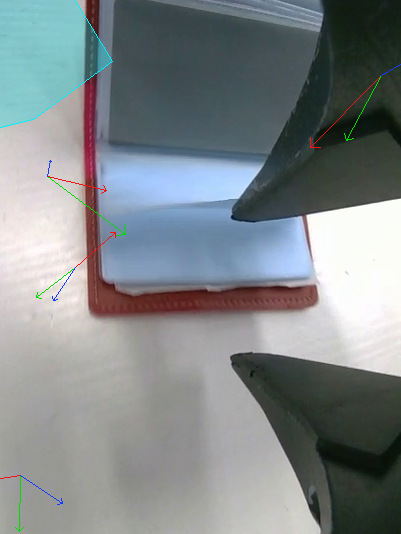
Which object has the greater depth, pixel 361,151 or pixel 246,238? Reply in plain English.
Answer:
Pixel 246,238 is the more distant one.
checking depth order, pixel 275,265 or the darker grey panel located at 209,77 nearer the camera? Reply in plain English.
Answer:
That's the darker grey panel located at 209,77.
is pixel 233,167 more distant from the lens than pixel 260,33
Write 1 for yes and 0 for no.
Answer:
1
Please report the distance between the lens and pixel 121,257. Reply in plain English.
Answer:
I'd say 159 mm.
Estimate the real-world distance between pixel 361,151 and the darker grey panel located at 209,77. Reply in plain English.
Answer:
Looks like 95 mm.
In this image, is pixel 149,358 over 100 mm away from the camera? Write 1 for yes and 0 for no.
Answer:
1
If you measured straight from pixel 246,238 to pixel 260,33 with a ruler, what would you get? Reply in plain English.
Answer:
78 mm or so.
